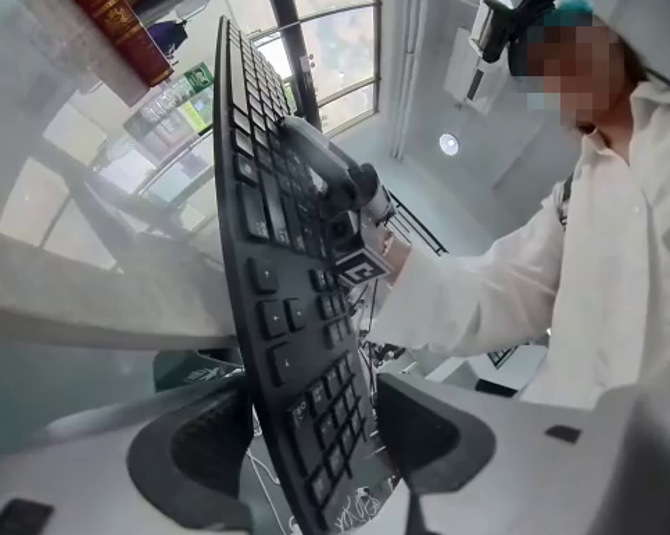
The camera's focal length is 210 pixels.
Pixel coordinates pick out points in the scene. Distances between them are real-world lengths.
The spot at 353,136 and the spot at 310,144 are 5.4 meters apart.
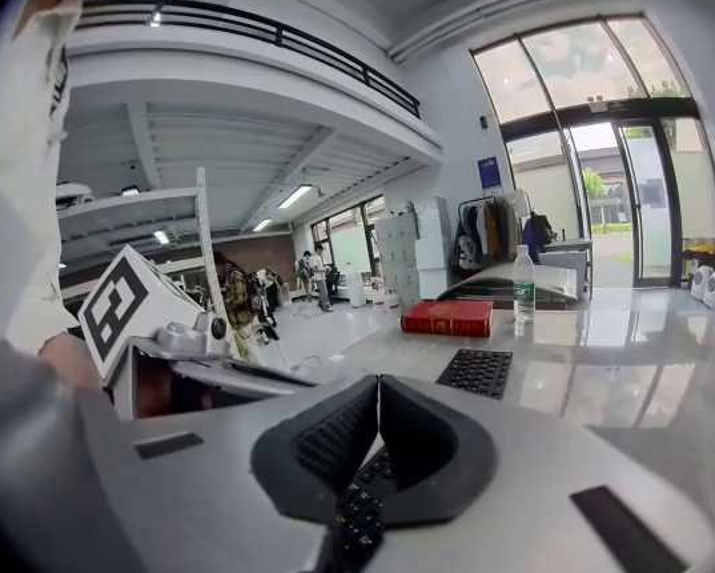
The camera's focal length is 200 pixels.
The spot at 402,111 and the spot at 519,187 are 2.1 meters apart.
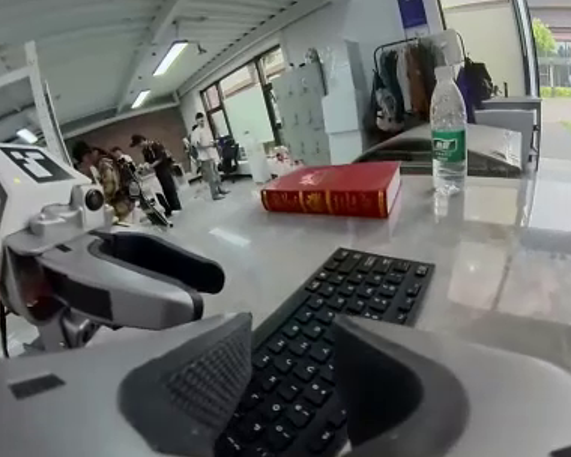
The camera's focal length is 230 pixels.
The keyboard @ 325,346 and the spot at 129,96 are 6.0 meters apart.
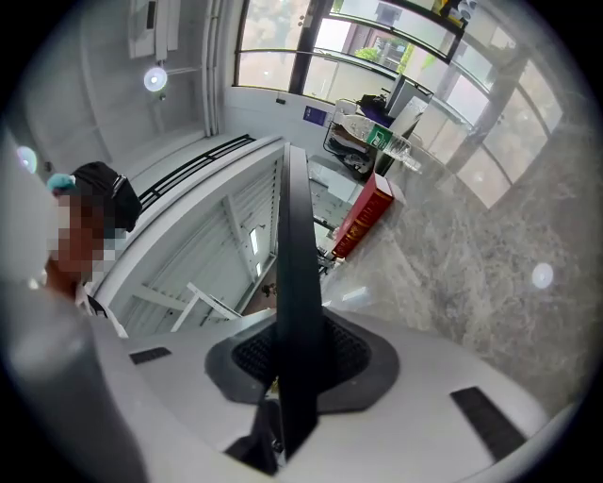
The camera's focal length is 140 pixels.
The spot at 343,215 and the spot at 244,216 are 2.4 meters apart.
